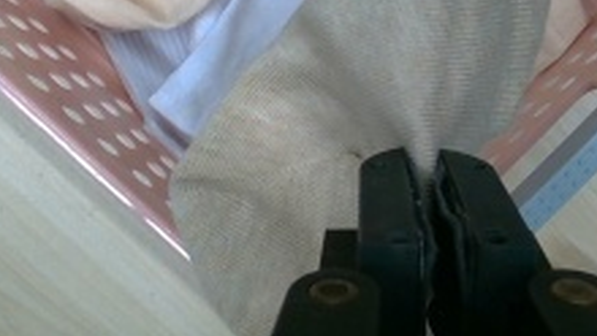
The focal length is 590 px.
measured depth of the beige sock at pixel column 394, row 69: 5 in.
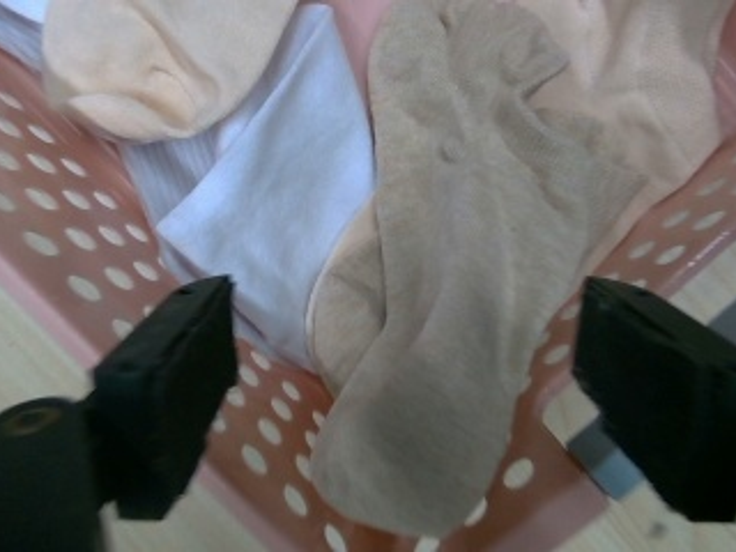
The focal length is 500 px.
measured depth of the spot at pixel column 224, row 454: 5 in.
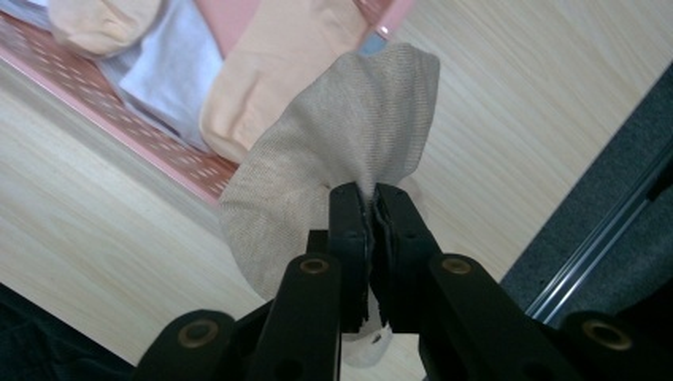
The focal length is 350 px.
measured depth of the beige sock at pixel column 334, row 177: 5 in.
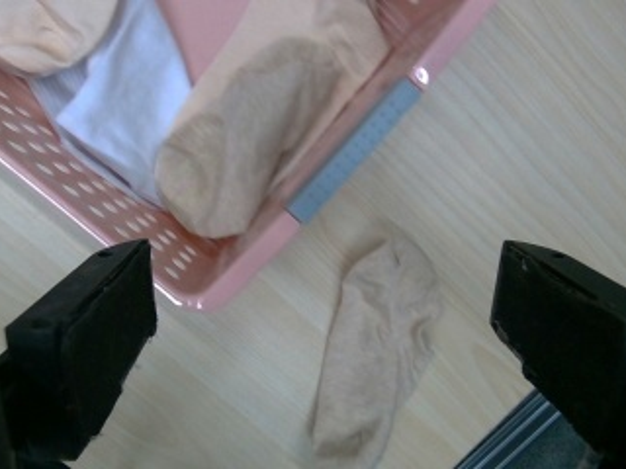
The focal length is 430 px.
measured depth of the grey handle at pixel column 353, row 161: 8 in.
